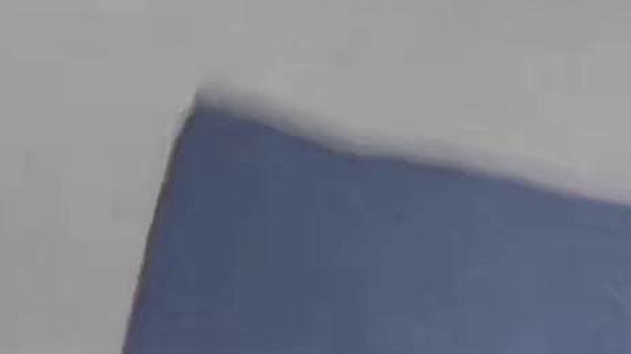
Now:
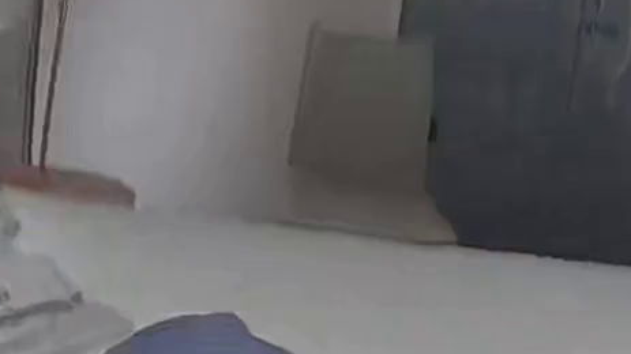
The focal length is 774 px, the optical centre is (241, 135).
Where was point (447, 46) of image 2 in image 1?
out of view
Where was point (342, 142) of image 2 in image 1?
out of view
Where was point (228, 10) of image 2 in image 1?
out of view
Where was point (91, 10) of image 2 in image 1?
out of view
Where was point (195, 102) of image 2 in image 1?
out of view
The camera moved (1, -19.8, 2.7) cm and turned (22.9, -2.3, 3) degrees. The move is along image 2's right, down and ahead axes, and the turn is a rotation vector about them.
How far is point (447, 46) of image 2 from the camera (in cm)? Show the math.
Same point in image 1: out of view, so can't triangulate
Depth ~ 285.6 cm
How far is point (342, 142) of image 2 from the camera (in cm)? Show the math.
Same point in image 1: out of view, so can't triangulate
Depth ~ 212.2 cm
